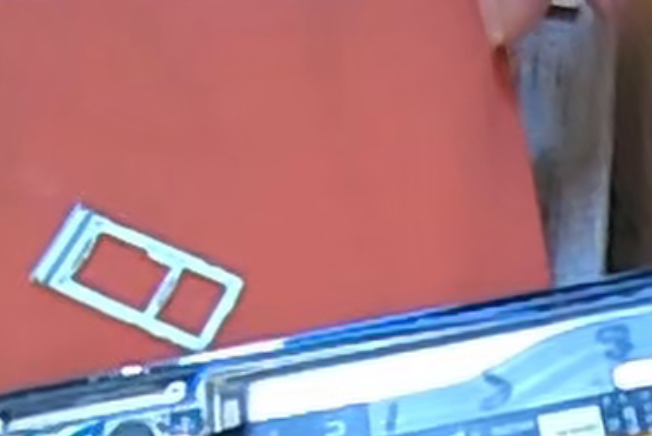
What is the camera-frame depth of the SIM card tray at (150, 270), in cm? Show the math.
Opposite edges: (51, 238), (228, 322)
Real span across the line of sight ~ 3.4 cm
Apparent span = sqrt((228 - 51)**2 + (322 - 238)**2) = 196 px
Focal length ~ 1380 px
Depth = focal length * real span / apparent span = 1380 * 3.4 / 196 = 23.9 cm
